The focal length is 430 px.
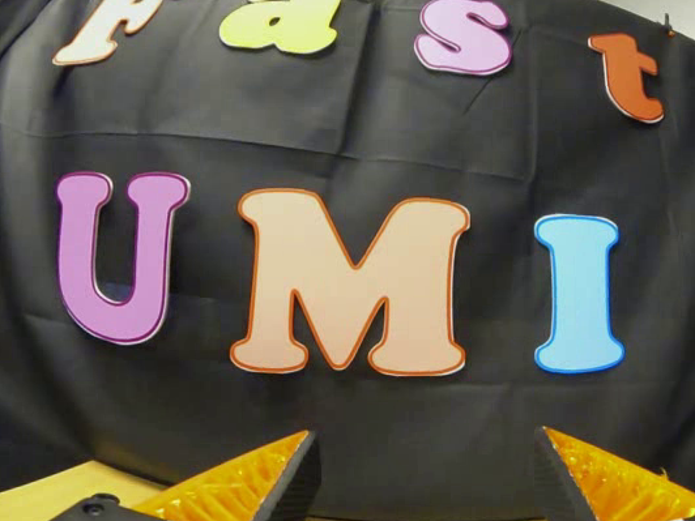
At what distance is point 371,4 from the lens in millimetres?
716

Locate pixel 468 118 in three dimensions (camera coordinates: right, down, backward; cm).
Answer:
(21.6, -30.4, -72.1)

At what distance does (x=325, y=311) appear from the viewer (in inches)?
25.37

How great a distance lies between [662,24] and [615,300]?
1112mm

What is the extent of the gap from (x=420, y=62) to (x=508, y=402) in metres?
0.73

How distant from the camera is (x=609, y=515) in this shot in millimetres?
73

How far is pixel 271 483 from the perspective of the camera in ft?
0.36

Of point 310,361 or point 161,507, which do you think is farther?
point 310,361

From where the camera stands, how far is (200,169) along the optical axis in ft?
2.14

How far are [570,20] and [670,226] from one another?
63.9 cm

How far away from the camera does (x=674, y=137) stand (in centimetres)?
73.4

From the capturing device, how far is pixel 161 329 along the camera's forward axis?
2.114ft

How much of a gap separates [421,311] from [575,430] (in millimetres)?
356

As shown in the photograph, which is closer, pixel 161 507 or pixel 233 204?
pixel 161 507

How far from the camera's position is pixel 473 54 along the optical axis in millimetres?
740

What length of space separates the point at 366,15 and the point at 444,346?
72.7 centimetres

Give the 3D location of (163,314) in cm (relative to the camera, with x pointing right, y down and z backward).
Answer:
(-29.5, 9.4, -62.1)

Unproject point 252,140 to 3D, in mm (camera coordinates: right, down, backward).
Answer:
(-164, -222, -664)

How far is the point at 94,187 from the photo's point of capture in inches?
24.42

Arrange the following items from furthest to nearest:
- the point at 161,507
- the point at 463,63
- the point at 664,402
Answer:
the point at 463,63
the point at 664,402
the point at 161,507

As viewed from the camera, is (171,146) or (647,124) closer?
(171,146)

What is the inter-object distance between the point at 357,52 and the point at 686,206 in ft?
2.58

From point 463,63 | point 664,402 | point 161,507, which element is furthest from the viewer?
point 463,63
